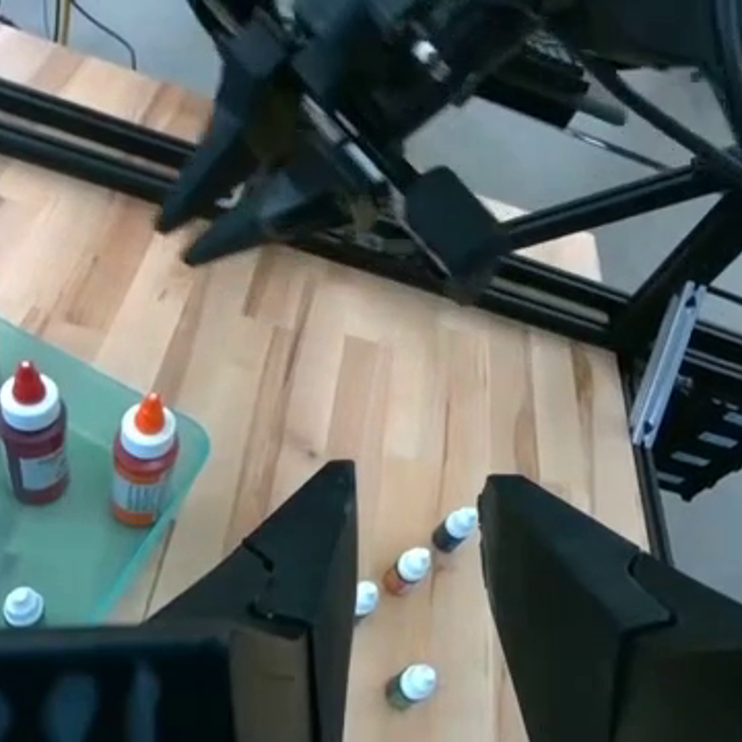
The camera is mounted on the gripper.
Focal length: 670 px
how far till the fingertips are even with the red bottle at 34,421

0.211 m

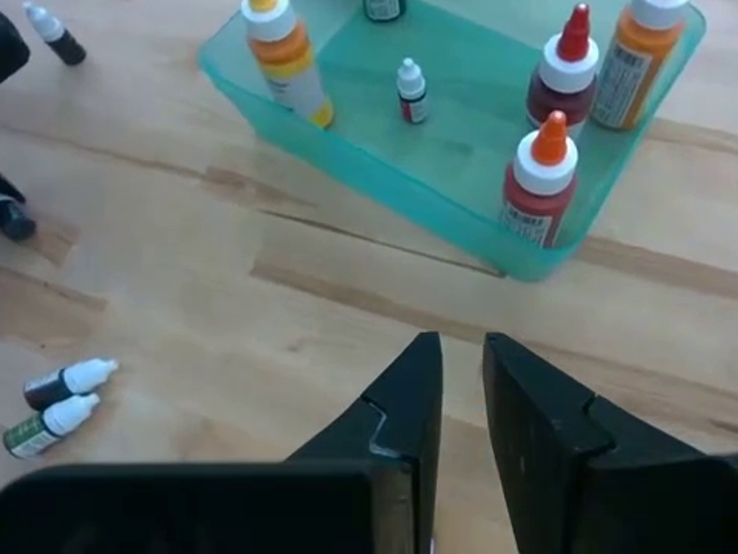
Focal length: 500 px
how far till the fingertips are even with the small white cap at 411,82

0.243 m

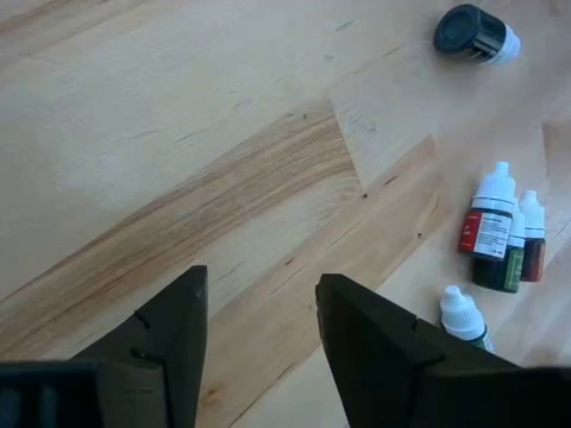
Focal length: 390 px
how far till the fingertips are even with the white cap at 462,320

0.055 m

